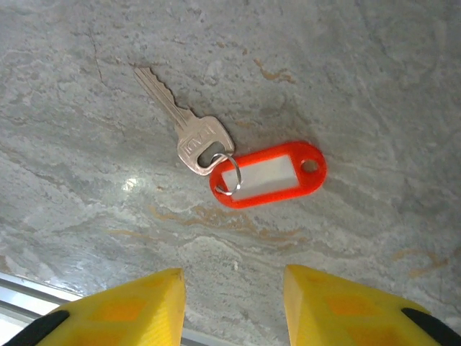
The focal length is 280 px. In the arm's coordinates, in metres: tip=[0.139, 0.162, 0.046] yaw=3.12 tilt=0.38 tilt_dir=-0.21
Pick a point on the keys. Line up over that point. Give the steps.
Keys: pixel (268, 174)
Where the gripper would land: (263, 225)
Gap right in the image ≈ 0.002 m
Gap up in the image ≈ 0.025 m
Image right, in the arm's axes = (cos(yaw), sin(yaw)) = (cos(3.12), sin(3.12)) = (-1.000, 0.022)
Image up, in the arm's axes = (-sin(yaw), cos(yaw)) = (-0.022, -1.000)
Move = gap right × image right + gap up × image up = 0.002 × (-1.000, 0.022) + 0.025 × (-0.022, -1.000) = (-0.003, -0.025) m
Target = tip + move = (0.139, 0.162) + (-0.003, -0.025) = (0.136, 0.137) m
Distance to move = √((-0.003)² + (-0.025)²) = 0.025 m
Lined up before moving (within 0.02 m)? 0.025 ≥ 0.02, so no
